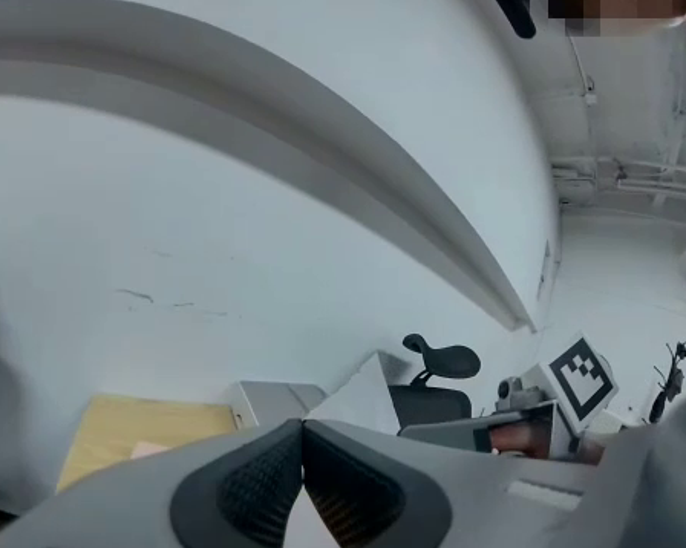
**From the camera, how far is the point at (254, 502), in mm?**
Approximately 51mm.

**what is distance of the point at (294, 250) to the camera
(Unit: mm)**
Depth: 600mm.

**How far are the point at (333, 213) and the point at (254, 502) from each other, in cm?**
~65.8cm

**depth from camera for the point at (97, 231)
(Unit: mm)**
Roughly 317mm.

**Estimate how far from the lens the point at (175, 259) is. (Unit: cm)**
About 42.5cm.

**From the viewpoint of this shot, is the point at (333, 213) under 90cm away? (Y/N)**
Y

